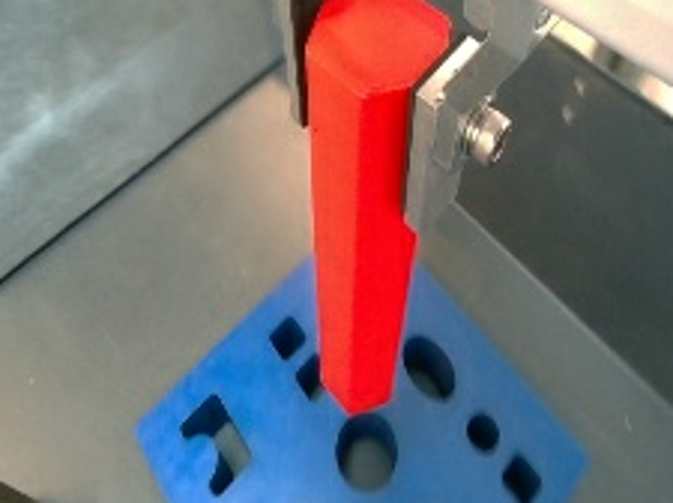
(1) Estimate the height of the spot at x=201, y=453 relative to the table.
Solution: 2.0 inches
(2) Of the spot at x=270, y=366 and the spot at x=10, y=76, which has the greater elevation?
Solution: the spot at x=10, y=76
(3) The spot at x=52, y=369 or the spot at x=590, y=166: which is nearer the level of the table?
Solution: the spot at x=52, y=369
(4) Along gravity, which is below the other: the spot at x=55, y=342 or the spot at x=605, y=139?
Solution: the spot at x=55, y=342
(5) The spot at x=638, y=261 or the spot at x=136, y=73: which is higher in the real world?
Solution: the spot at x=638, y=261
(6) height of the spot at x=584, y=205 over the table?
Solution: 3.2 inches
